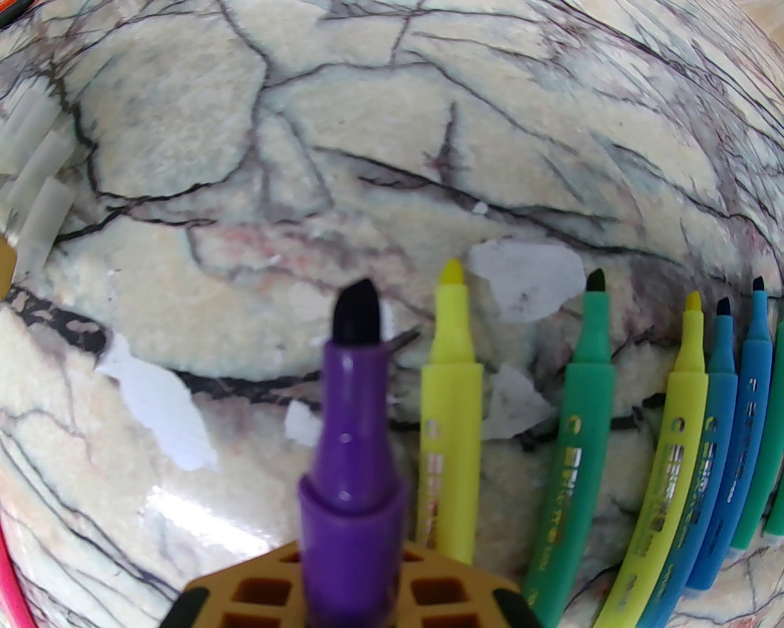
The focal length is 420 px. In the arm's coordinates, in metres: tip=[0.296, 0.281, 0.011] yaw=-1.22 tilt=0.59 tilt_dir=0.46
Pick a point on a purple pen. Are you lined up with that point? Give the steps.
Purple pen: at (354, 441)
Spot straight below the gripper: (365, 504)
Offset right in the picture ≈ 0.000 m
Offset up in the picture ≈ 0.027 m
Picture right, in the arm's axes = (cos(yaw), sin(yaw)) = (cos(-1.22), sin(-1.22)) = (0.344, -0.939)
Picture up, in the arm's axes = (-sin(yaw), cos(yaw)) = (0.939, 0.344)
Move = offset right * picture right + offset up * picture up = 0.000 * (0.344, -0.939) + 0.027 * (0.939, 0.344) = (0.025, 0.009) m
New position = tip + move = (0.296, 0.281) + (0.025, 0.009) = (0.321, 0.290) m
Length of the move = sqrt(0.025^2 + 0.009^2) = 0.027 m
Lined up (within 0.02 m)? 0.027 >= 0.02, so no
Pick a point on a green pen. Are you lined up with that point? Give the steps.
Green pen: at (578, 417)
Spot straight below the gripper: (365, 504)
Offset right in the picture ≈ 0.054 m
Offset up in the picture ≈ 0.023 m
Picture right, in the arm's axes = (cos(yaw), sin(yaw)) = (cos(-1.22), sin(-1.22)) = (0.344, -0.939)
Picture up, in the arm's axes = (-sin(yaw), cos(yaw)) = (0.939, 0.344)
Move = offset right * picture right + offset up * picture up = 0.054 * (0.344, -0.939) + 0.023 * (0.939, 0.344) = (0.040, -0.043) m
New position = tip + move = (0.296, 0.281) + (0.040, -0.043) = (0.336, 0.238) m
Length of the move = sqrt(0.040^2 + (-0.043)^2) = 0.059 m
Lined up (within 0.02 m)? 0.059 >= 0.02, so no
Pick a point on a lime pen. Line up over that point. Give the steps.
Lime pen: at (668, 429)
Spot straight below the gripper: (365, 504)
Offset right in the picture ≈ 0.091 m
Offset up in the picture ≈ 0.015 m
Picture right, in the arm's axes = (cos(yaw), sin(yaw)) = (cos(-1.22), sin(-1.22)) = (0.344, -0.939)
Picture up, in the arm's axes = (-sin(yaw), cos(yaw)) = (0.939, 0.344)
Move = offset right * picture right + offset up * picture up = 0.091 * (0.344, -0.939) + 0.015 * (0.939, 0.344) = (0.045, -0.080) m
New position = tip + move = (0.296, 0.281) + (0.045, -0.080) = (0.341, 0.201) m
Length of the move = sqrt(0.045^2 + (-0.080)^2) = 0.092 m
Lined up to begin with (within 0.02 m)? 0.092 >= 0.02, so no
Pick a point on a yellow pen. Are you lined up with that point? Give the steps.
Yellow pen: at (451, 392)
Spot straight below the gripper: (365, 504)
Offset right in the picture ≈ 0.021 m
Offset up in the picture ≈ 0.032 m
Picture right, in the arm's axes = (cos(yaw), sin(yaw)) = (cos(-1.22), sin(-1.22)) = (0.344, -0.939)
Picture up, in the arm's axes = (-sin(yaw), cos(yaw)) = (0.939, 0.344)
Move = offset right * picture right + offset up * picture up = 0.021 * (0.344, -0.939) + 0.032 * (0.939, 0.344) = (0.037, -0.009) m
New position = tip + move = (0.296, 0.281) + (0.037, -0.009) = (0.333, 0.272) m
Length of the move = sqrt(0.037^2 + (-0.009)^2) = 0.038 m
Lined up (within 0.02 m)? 0.038 >= 0.02, so no
